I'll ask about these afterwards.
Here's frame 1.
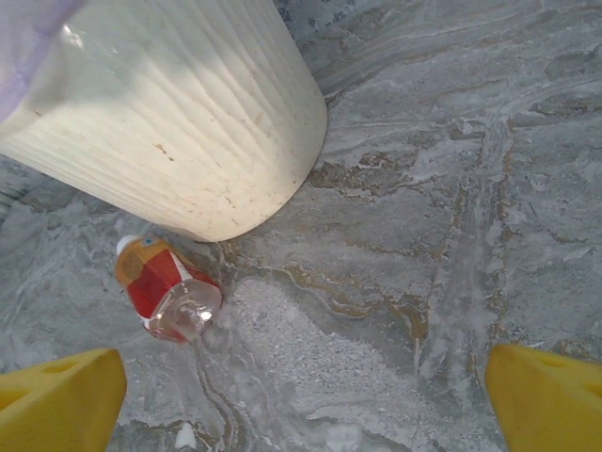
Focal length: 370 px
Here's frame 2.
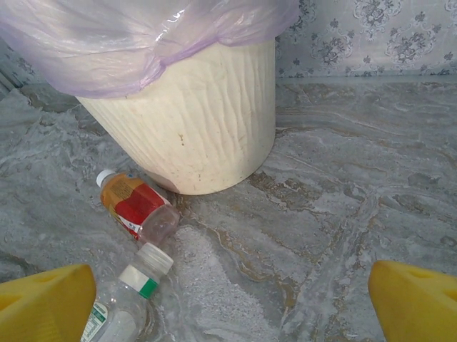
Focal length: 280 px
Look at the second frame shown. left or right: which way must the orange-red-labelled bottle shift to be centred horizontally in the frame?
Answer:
right
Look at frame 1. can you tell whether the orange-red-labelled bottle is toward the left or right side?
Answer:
left
